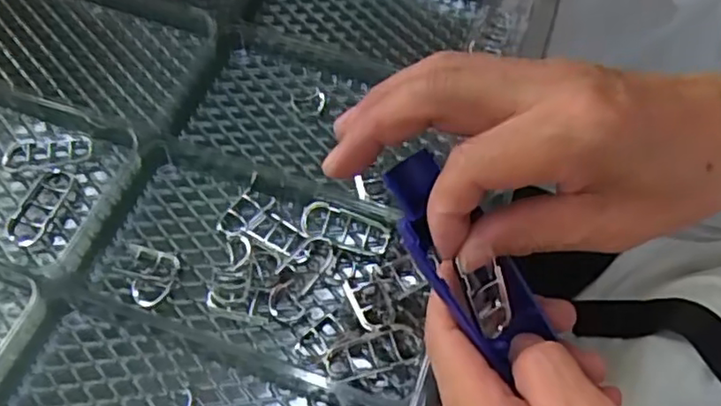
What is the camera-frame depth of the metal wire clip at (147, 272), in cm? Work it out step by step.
Opposite edges: (172, 252), (136, 304)
Real span across the line of sight ~ 3.6 cm
Apparent span = sqrt((172 - 136)**2 + (304 - 252)**2) = 63 px
Focal length ~ 640 px
Distance from the camera = focal length * real span / apparent span = 640 * 3.6 / 63 = 36.6 cm
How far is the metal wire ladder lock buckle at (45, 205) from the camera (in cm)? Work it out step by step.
Opposite edges: (70, 173), (17, 246)
Real span across the line of sight ~ 5.3 cm
Apparent span = sqrt((70 - 17)**2 + (246 - 173)**2) = 90 px
Distance from the camera = focal length * real span / apparent span = 640 * 5.3 / 90 = 37.7 cm
